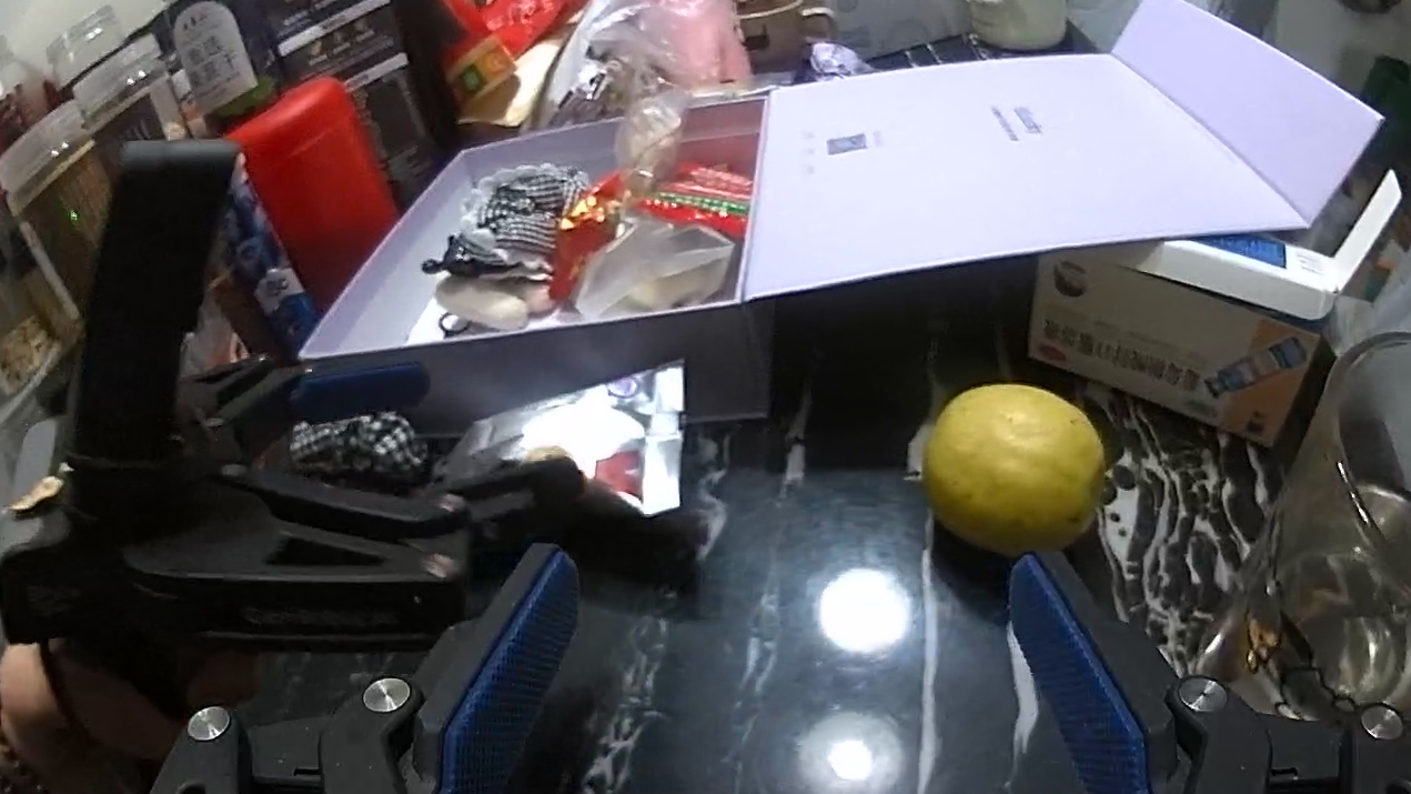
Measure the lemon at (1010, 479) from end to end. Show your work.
Real size: about 5.1 cm
Edge pixels: (986, 549), (1043, 389)
Size in the image = sqrt((1043 - 986)^2 + (549 - 389)^2) = 170 px
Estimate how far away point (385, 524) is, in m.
0.129
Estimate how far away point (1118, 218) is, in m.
0.230
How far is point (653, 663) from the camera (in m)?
0.205
